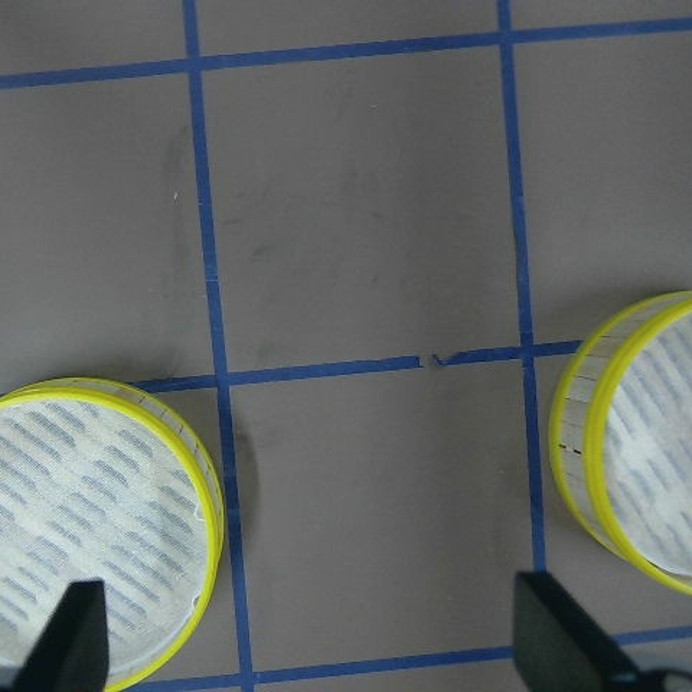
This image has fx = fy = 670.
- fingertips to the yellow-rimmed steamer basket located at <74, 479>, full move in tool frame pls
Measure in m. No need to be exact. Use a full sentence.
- It's 0.15 meters left, 0.07 meters down and 0.33 meters forward in the gripper's frame.
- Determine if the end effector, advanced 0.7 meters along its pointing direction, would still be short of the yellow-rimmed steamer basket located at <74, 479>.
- no
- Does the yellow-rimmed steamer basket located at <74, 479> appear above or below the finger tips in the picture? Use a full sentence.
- The yellow-rimmed steamer basket located at <74, 479> appears above the finger tips in the picture.
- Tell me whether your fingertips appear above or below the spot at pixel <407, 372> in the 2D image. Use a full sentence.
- In the 2D image, the fingertips are below the spot at pixel <407, 372>.
